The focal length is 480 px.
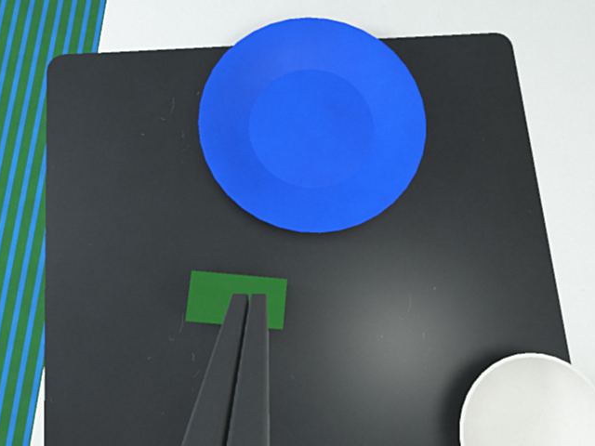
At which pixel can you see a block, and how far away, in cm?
(219, 291), 39.2 cm

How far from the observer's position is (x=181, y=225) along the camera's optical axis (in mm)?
458

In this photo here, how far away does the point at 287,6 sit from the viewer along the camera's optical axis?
0.508 m

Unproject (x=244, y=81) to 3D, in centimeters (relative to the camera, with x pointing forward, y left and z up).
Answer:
(47.8, 5.3, 14.2)

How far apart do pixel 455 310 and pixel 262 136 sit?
252mm

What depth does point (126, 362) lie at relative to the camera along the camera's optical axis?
0.432 metres

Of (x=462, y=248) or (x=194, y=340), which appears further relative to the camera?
(x=462, y=248)

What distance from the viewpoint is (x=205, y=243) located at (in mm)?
456

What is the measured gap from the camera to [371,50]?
484 mm

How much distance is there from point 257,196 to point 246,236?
4.0cm

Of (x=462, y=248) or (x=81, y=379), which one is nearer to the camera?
(x=81, y=379)

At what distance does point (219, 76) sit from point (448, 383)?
36.3cm

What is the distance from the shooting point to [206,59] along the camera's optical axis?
0.491 meters

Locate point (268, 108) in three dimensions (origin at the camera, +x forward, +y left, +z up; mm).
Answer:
(481, 30, 115)

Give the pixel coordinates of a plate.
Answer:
(311, 124)

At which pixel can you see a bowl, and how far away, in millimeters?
(535, 406), 442 millimeters

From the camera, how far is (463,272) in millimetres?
465

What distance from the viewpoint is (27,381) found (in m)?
1.234

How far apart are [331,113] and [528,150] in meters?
0.206
